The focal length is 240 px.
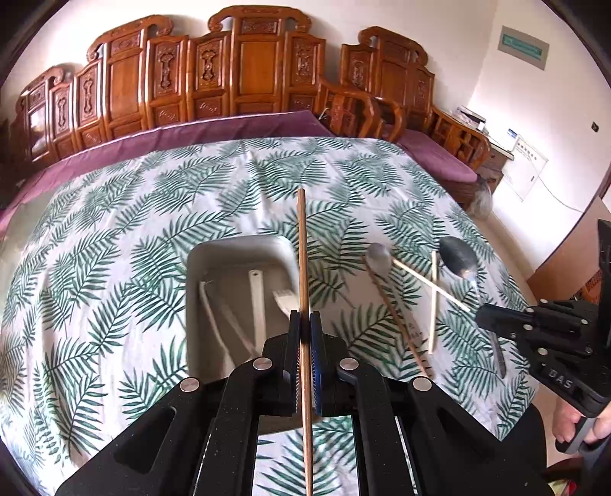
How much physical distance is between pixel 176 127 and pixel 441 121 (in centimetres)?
154.0

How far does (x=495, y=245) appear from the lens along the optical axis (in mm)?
1298

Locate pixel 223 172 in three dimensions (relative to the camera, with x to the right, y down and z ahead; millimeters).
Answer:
(-169, -182, 444)

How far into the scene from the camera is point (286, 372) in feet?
0.252

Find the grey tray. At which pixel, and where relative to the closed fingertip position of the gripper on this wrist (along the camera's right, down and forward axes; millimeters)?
(237, 244), offset (-81, -53, 144)

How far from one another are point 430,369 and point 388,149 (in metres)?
0.641

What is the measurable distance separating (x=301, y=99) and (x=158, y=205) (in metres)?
1.040

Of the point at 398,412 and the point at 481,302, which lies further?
the point at 481,302

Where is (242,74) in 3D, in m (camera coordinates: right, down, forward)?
(-0.311, -0.917, 0.863)

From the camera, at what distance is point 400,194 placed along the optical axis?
483mm

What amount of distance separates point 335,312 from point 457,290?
0.227 metres

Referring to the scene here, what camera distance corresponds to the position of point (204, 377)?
7.66 inches

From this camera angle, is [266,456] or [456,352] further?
[456,352]

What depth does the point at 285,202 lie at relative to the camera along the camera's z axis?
40.5 cm

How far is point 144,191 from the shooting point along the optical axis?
0.382m

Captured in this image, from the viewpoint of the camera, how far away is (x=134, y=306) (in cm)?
24.3

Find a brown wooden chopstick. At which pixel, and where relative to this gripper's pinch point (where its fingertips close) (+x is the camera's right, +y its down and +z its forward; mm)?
(302, 248), offset (-2, -42, 23)

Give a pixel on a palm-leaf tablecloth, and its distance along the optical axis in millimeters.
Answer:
[115,248], 290 millimeters

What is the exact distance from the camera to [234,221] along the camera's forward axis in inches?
14.07

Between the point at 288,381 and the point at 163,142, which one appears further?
the point at 163,142
